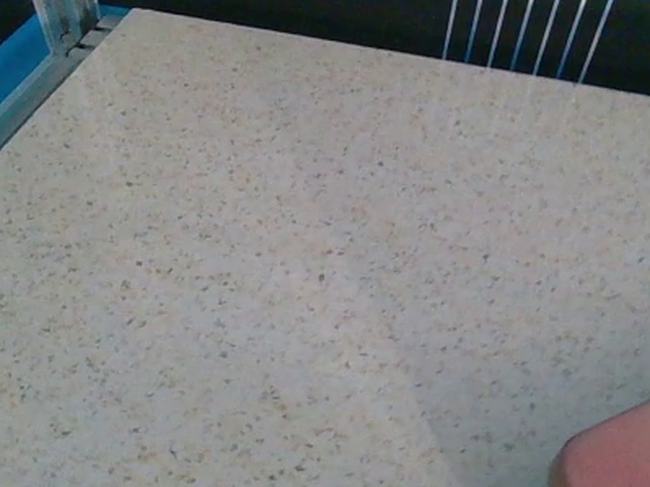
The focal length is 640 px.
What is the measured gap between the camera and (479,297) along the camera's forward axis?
1.116ft

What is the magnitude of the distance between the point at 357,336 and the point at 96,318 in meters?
0.132

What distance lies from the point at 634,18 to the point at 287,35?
266 mm

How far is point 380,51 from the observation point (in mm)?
516

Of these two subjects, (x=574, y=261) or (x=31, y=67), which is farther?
(x=31, y=67)

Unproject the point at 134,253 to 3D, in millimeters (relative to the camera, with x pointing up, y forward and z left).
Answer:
(-6, 353, 105)

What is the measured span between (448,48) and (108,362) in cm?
37.0

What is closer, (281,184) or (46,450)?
(46,450)

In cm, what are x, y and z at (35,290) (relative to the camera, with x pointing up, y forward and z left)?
(-2.5, 33.2, 15.1)

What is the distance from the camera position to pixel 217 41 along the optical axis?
1.691ft

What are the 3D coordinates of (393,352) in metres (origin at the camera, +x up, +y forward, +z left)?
(-0.054, 0.312, -0.034)

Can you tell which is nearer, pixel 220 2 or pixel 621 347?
pixel 621 347

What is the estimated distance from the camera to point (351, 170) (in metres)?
0.410

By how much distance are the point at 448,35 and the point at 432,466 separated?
36.5 centimetres

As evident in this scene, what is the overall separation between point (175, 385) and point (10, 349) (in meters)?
0.084

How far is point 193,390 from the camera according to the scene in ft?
0.963

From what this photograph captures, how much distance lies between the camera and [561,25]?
49.2 cm

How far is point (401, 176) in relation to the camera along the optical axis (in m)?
0.408

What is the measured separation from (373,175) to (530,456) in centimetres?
20.2

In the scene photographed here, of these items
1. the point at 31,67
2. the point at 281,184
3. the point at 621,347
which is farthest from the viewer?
the point at 31,67

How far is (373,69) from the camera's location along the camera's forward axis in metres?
0.496

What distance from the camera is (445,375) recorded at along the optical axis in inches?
11.97

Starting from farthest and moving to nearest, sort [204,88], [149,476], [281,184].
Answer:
[204,88], [281,184], [149,476]
